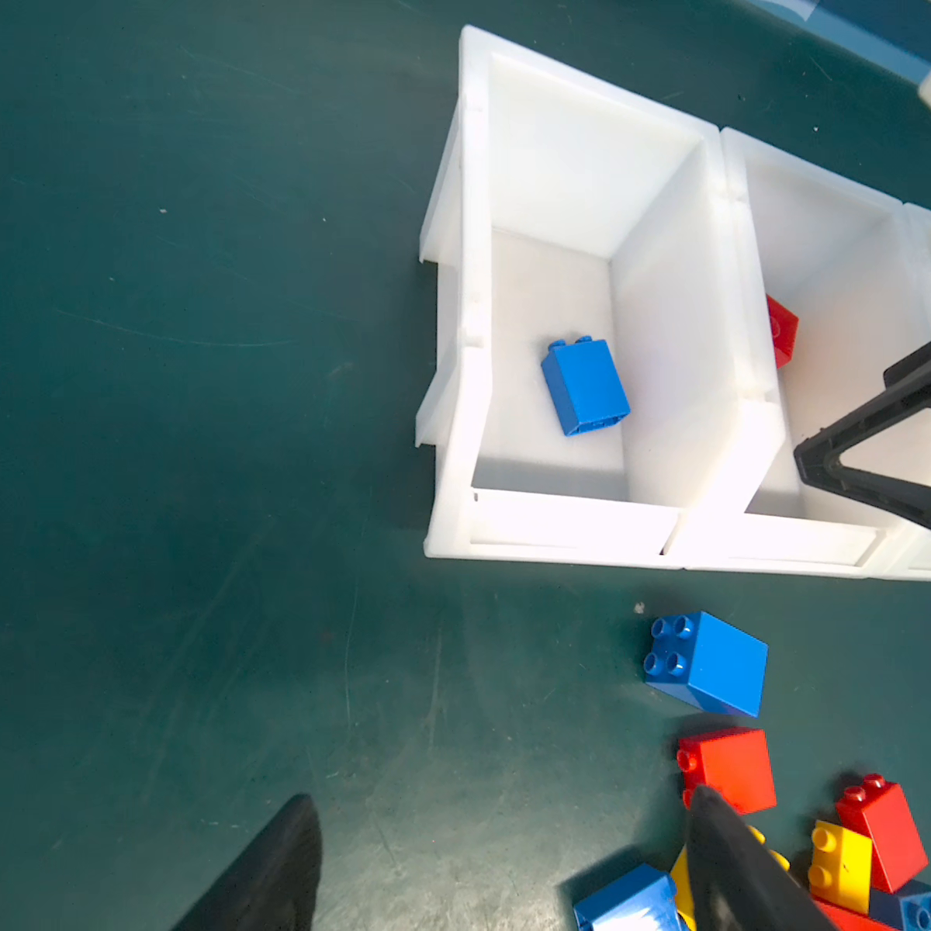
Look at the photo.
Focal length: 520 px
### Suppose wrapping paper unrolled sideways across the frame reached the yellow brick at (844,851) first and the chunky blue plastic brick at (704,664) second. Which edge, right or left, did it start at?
right

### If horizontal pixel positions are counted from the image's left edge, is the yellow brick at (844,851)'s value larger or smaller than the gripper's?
larger

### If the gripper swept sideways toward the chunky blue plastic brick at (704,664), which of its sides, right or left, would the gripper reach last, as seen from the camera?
right

